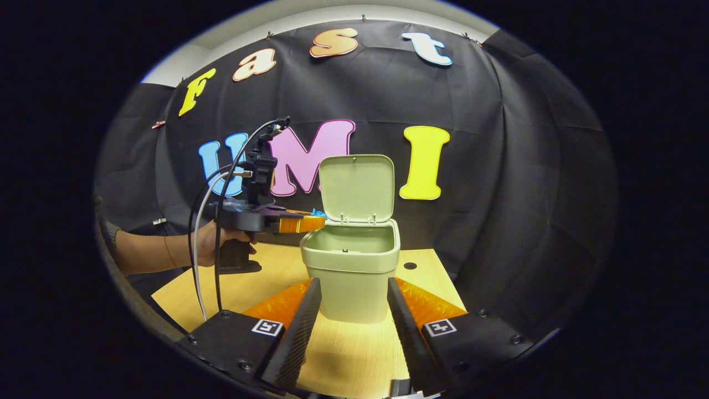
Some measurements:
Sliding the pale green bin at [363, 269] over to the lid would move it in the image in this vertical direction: up.
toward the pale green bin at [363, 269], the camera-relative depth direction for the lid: closer
